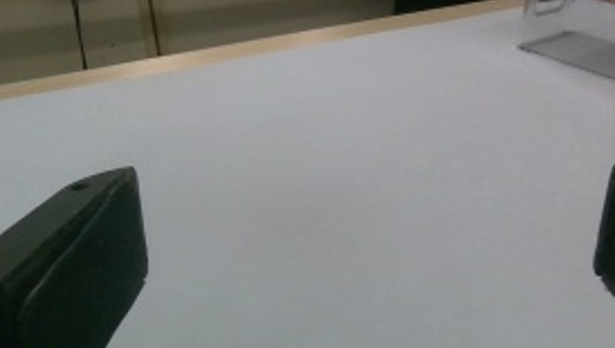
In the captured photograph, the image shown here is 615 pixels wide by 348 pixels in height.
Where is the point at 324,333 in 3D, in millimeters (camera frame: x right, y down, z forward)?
(7, 62, 192)

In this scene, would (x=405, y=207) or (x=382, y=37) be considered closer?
(x=405, y=207)

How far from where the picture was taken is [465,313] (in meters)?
0.20

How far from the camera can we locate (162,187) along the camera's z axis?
0.27m

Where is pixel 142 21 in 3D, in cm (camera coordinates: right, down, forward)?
(-48.3, -44.8, 141.4)

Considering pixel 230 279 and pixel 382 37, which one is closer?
pixel 230 279

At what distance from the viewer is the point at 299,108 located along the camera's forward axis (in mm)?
354

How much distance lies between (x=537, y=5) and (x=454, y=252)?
315 mm

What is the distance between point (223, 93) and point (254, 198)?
5.53 inches

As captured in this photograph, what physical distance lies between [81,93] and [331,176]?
0.22 m

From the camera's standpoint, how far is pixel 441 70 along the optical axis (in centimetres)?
41.5

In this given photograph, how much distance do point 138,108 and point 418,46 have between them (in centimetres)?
27.1

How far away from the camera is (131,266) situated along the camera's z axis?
88mm

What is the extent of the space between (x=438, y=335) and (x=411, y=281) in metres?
0.03

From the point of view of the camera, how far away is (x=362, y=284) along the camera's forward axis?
0.698 feet

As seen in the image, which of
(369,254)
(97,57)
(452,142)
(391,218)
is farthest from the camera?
(97,57)

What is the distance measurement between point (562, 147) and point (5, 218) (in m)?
0.33

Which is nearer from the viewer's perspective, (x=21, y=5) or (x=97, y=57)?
(x=21, y=5)

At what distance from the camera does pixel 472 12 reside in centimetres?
64.3

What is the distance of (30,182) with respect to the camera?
0.908ft

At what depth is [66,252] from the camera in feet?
0.23

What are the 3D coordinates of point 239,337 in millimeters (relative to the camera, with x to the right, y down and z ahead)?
(-26, 63, 190)

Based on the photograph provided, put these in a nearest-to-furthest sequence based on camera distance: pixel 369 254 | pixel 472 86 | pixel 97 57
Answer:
pixel 369 254
pixel 472 86
pixel 97 57
